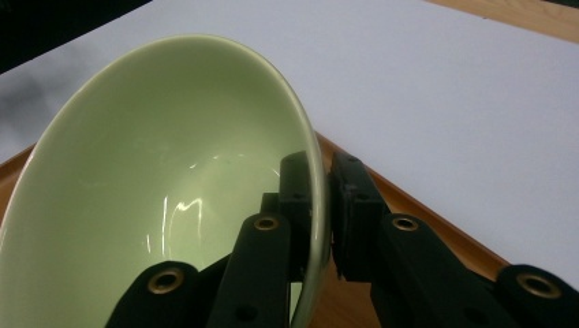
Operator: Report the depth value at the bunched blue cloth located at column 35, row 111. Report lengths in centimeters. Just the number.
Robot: Not visible
Operator: the depth at pixel column 74, row 156 (centimeters)? Just the number.
Robot: 14.7
Operator: Compute the depth of the green bowl located at column 138, row 205 in camera coordinates. Report lengths in centimeters. Just the number.
Robot: 16.9
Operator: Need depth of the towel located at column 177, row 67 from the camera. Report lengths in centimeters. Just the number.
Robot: Not in this picture
